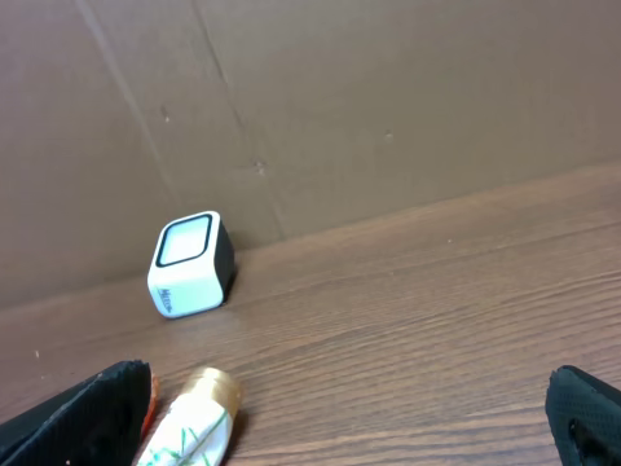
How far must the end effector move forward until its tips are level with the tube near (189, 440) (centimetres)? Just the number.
12.7

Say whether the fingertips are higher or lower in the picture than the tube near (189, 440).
higher

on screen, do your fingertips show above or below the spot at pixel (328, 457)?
above

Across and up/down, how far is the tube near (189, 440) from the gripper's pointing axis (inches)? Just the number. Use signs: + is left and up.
+4.3, -7.0

